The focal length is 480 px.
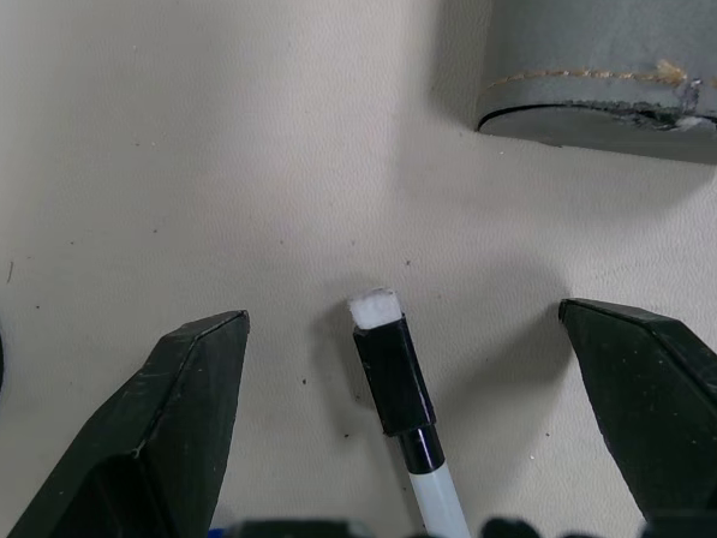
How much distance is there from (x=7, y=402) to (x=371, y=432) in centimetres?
9.2

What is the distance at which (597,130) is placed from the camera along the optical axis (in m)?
0.087

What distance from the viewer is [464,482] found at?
0.110 m

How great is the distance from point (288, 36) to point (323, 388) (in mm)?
82

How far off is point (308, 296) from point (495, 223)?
0.150 feet

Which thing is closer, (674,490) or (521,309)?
(674,490)

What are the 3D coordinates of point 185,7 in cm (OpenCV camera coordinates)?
(-4.0, -6.1, 10.9)

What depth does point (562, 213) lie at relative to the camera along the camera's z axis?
104 millimetres

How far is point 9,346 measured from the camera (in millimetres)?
117

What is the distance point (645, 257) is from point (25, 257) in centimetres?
14.6

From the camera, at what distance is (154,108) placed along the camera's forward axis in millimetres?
112

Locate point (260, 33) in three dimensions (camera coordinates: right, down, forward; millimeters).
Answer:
(-23, -54, 108)

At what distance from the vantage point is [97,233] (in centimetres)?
11.4

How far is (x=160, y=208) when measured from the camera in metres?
0.113

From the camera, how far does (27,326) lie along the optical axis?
0.117 meters

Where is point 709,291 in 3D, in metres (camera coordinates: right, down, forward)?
(0.078, 0.005, 0.104)

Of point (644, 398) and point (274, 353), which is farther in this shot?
point (274, 353)

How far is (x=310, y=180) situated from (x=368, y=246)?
2.0 centimetres

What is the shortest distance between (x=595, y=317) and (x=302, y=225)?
0.212 feet

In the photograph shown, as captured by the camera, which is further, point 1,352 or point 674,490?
point 1,352

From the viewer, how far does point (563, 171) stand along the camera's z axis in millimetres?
104
